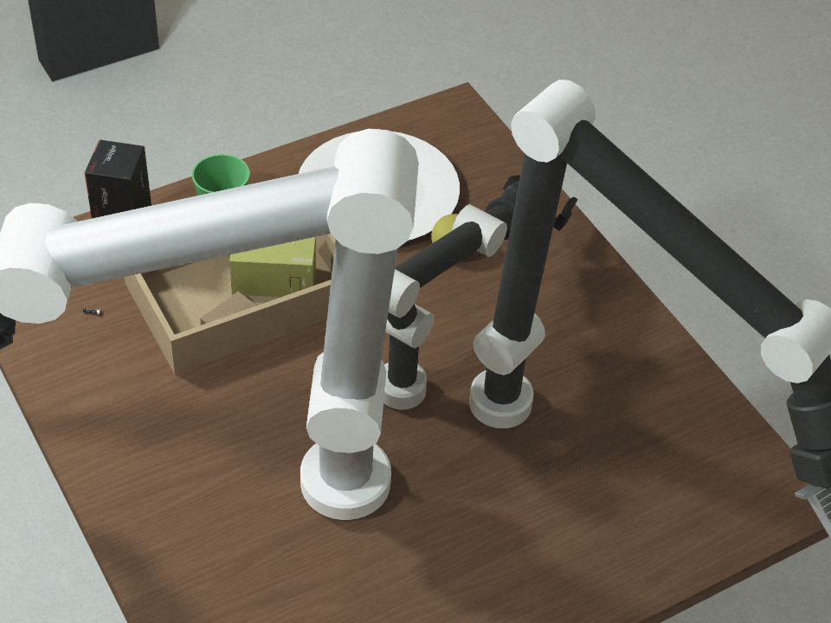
Which has the larger depth value, pixel 432,210 or pixel 0,250? Tell me briefly.
Answer:
Pixel 432,210 sits farther back.
The box @ 274,269 is how far from the camera? In feet, please. Tell me briefly.
Answer:
Approximately 7.6 ft.
Q: distance between the box @ 274,269 and pixel 143,128? In feet, please. Tell me briefly.
Answer:
That's roughly 5.7 ft.
how far is it pixel 432,210 to pixel 812,293
In feet, please. Tell me briefly.
Answer:
Straight line: 4.9 ft.
Range to pixel 37,230? In feet, please. Tell me briefly.
Answer:
That's 5.8 ft.
Now find how far pixel 513,190 is from pixel 0,250. In feet, please. Tell me briefly.
Answer:
Roughly 2.7 ft.
Identify the one closer to the camera: pixel 143,128 or pixel 663,411. Tell me briefly.
Answer:
Pixel 663,411, by the look of it.
